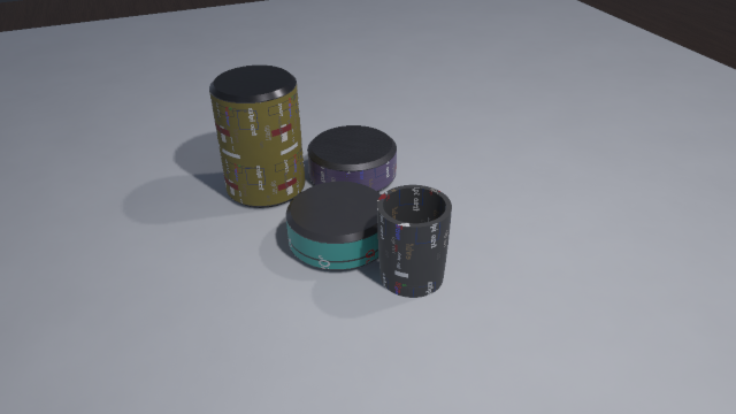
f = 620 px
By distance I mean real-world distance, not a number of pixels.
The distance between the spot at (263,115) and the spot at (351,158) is 95 mm.
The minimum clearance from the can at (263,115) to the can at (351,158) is 5 mm.
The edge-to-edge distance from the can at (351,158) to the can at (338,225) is 20 mm.
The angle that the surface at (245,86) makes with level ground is 0 deg.
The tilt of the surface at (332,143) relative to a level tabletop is 0 deg.
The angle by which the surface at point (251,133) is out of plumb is 0 deg.
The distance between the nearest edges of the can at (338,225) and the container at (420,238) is 5 mm.
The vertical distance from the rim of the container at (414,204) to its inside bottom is 65 mm.
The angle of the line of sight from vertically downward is 55 deg.
